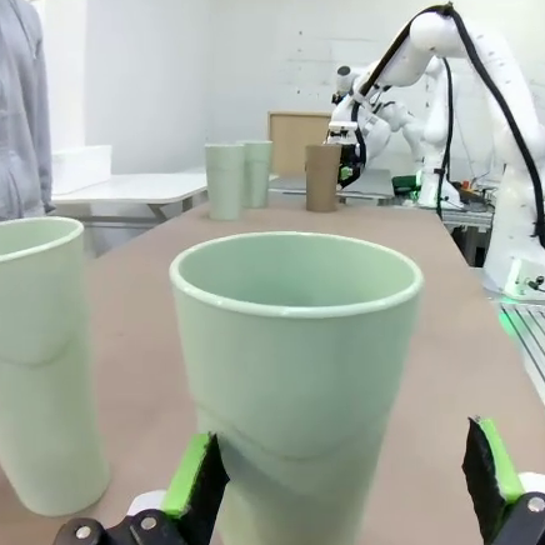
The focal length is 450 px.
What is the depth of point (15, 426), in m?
0.189
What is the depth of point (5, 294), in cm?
16.2
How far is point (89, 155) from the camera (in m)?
1.491
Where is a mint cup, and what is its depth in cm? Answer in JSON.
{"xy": [293, 393], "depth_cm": 13.1}
